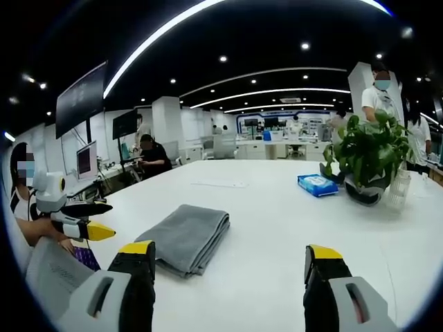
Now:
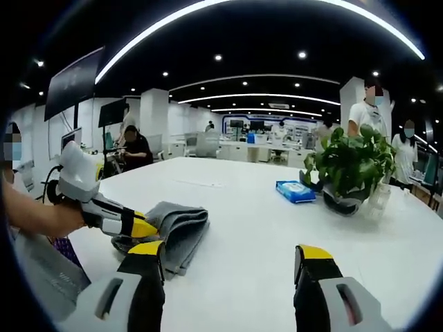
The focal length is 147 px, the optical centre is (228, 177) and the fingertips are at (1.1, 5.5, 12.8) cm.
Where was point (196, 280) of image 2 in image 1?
[214, 279]
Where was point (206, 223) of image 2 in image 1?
[226, 223]
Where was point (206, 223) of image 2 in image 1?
[226, 224]
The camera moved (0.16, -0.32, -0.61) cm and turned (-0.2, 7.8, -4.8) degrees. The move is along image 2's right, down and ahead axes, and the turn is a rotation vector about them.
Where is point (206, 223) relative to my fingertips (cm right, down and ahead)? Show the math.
Same point in image 1: (226, 223)
Lens distortion: small
Without the rotation = (226, 223) rotated by (0.2, -7.8, 4.8) degrees = (202, 222)
Disparity in x = 202 - 206 = -4 px, too small to triangulate
Depth by eye ≈ 36.1 cm
Right of the camera ≈ -5.6 cm
Down from the camera ≈ 11.6 cm
From the fingertips = (right, down, depth) - fingertips = (-5.6, 11.6, 36.1) - (1.1, 5.5, 12.8) = (-6.7, 6.1, 23.3) cm
Between the fingers? no
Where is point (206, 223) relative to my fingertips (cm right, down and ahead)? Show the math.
Same point in image 1: (226, 224)
Lens distortion: small
Without the rotation = (226, 224) rotated by (0.2, -7.8, 4.8) degrees = (202, 223)
Disparity in x = 202 - 206 = -4 px, too small to triangulate
Depth by eye ≈ 36.0 cm
Right of the camera ≈ -5.6 cm
Down from the camera ≈ 11.8 cm
From the fingertips = (right, down, depth) - fingertips = (-5.6, 11.8, 36.0) - (1.1, 5.5, 12.8) = (-6.7, 6.3, 23.2) cm
Between the fingers? no
